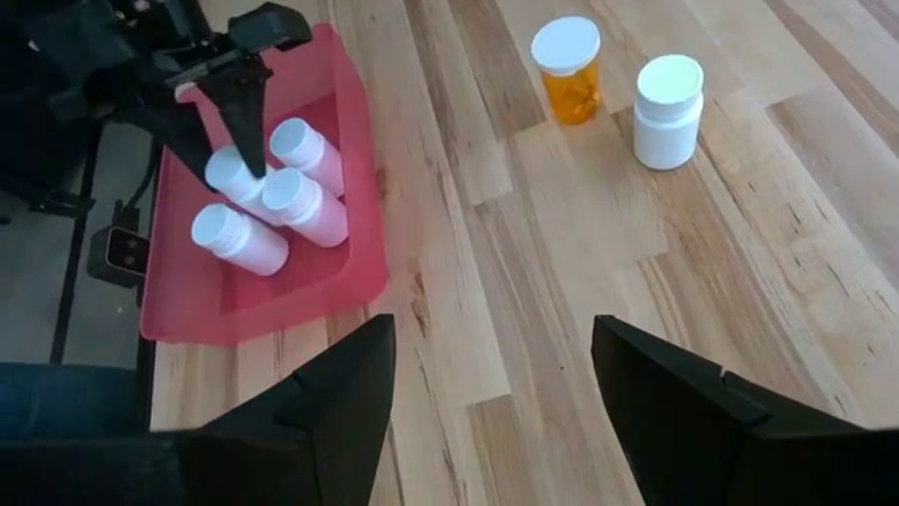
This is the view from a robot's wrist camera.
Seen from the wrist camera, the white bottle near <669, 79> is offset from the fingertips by 11.1 cm right.
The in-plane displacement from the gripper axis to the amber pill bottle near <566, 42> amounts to 6.2 cm right and 8.1 cm up.
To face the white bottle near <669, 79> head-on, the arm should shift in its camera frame up.
